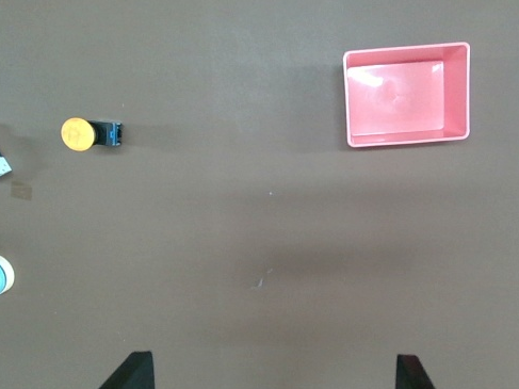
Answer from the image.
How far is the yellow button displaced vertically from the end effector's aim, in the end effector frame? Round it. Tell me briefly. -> Moving 12cm up aligns it.
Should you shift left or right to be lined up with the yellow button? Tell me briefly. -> That's left.
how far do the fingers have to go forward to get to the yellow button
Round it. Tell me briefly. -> Still 34cm.
